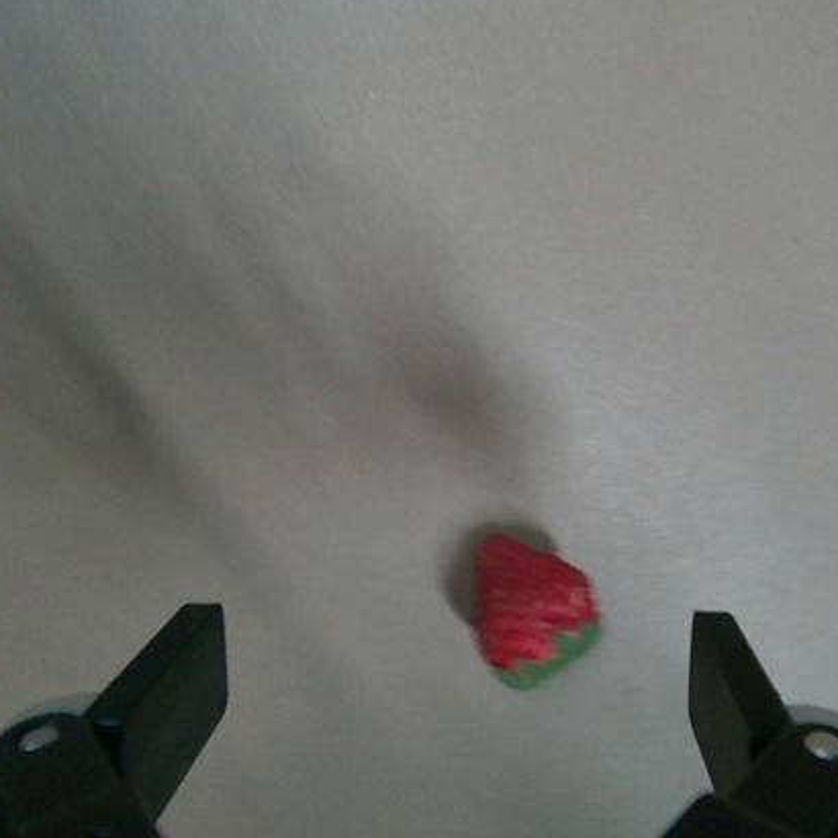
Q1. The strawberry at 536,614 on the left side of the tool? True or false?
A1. False

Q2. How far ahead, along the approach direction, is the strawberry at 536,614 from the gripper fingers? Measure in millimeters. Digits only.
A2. 20

